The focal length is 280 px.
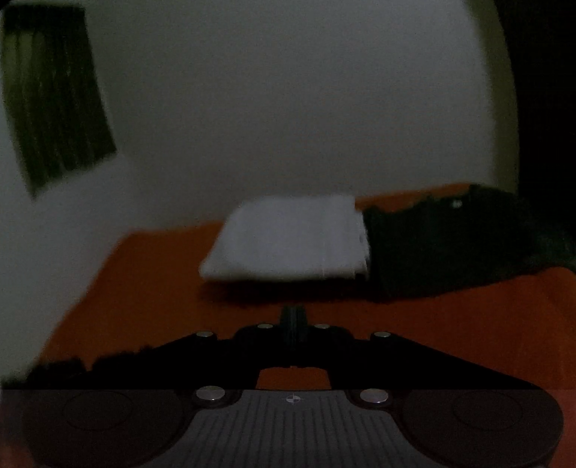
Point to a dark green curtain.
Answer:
(55, 97)

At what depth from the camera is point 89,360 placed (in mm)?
513

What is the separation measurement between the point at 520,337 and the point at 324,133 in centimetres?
87.5

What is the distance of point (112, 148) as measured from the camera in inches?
43.42

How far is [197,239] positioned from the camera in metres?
0.897

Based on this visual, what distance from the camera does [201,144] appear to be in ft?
3.383

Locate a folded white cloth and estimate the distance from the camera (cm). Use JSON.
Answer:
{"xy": [290, 239], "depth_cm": 55.9}

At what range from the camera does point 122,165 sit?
1117mm

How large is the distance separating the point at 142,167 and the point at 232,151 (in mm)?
451

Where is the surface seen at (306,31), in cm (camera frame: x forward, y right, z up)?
(79.7, 6.2, 73.0)

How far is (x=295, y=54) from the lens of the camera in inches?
33.21

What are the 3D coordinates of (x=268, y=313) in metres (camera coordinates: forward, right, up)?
(0.538, -0.039, -0.158)

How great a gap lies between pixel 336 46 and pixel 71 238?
1251mm

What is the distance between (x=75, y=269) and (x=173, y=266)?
1.737ft

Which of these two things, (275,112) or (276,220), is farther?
(275,112)

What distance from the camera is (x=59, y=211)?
82.9cm

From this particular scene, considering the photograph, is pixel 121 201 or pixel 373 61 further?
pixel 121 201

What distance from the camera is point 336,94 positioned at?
2.925ft

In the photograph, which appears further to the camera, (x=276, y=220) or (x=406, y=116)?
(x=406, y=116)

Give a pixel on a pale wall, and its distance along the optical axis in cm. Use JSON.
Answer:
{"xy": [290, 105], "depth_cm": 93.0}
